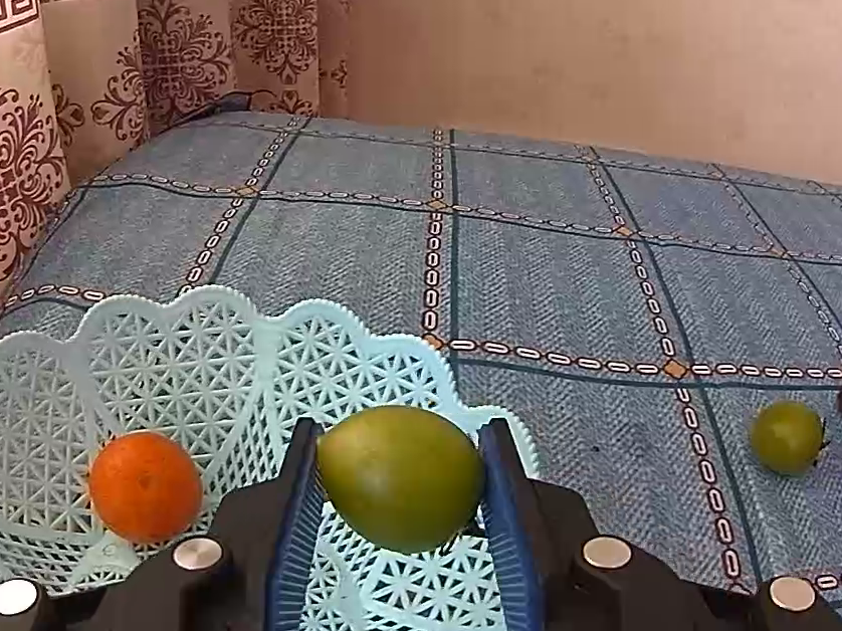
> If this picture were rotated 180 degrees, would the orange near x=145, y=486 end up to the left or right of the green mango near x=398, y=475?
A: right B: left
A
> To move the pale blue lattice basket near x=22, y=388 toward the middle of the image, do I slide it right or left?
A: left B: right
B
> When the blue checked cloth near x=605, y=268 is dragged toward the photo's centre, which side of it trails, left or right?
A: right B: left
A
